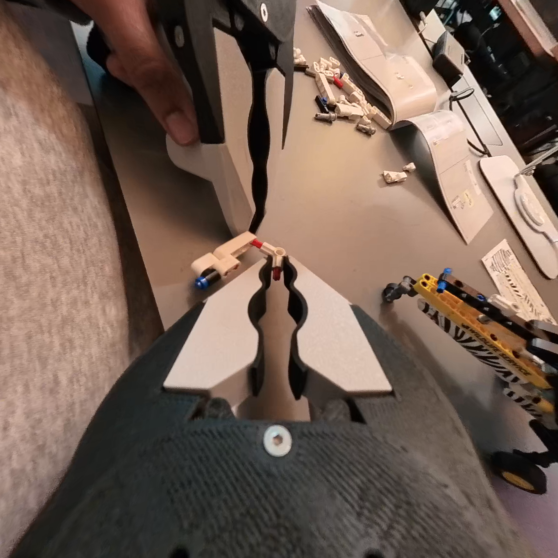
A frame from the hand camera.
(1) Find the depth of the open booklet at (407, 99).
[A] 98 millimetres
[B] 172 millimetres
[C] 302 millimetres
[D] 531 millimetres
Solution: C
(2) Give me the depth of the beam at (235, 246).
[A] 92 millimetres
[B] 143 millimetres
Solution: B
(3) Is the spot at pixel (506, 196) farther from the camera than the spot at pixel (515, 317)?
[A] Yes
[B] No
Solution: A
(4) Estimate depth: the sticker sheet at (513, 286).
[A] 148 millimetres
[B] 70 millimetres
[C] 665 millimetres
[D] 314 millimetres
Solution: D
(5) For this image, determine the depth of the spot at pixel (145, 366).
[A] 12 millimetres
[B] 70 millimetres
[C] 21 millimetres
[D] 38 millimetres
Solution: B
(6) If I'm looking through this camera, how far away is the spot at pixel (209, 279)?
[A] 186 millimetres
[B] 123 millimetres
[C] 281 millimetres
[D] 82 millimetres
Solution: B
(7) How far is the spot at pixel (135, 351) from me, looking through this camera?
[A] 226 millimetres
[B] 129 millimetres
[C] 74 millimetres
Solution: B
